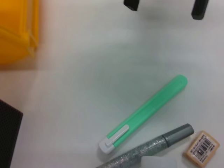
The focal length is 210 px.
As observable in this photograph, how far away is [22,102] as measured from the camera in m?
0.254

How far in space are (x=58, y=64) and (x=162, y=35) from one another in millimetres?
144

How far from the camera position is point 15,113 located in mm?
220

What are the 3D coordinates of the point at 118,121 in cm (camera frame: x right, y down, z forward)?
(1.0, 4.2, 24.8)

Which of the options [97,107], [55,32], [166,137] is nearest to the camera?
[166,137]

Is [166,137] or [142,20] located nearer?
[166,137]

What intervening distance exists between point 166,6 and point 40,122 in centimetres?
23.2

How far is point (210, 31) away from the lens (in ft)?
0.963

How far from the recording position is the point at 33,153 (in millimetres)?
234

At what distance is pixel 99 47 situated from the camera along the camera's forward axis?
28.2 centimetres

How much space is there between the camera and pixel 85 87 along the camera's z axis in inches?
10.32

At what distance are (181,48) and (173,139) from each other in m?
0.123

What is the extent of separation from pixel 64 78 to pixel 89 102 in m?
0.045

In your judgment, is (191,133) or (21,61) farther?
(21,61)

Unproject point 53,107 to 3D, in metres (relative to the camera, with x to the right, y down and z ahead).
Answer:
(-0.066, 0.027, 0.252)

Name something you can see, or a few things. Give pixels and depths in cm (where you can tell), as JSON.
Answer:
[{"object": "art knife", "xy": [147, 112], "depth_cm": 24.3}, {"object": "trash can", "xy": [17, 31]}]

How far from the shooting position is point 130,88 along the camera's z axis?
263 millimetres

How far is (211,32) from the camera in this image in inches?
11.55
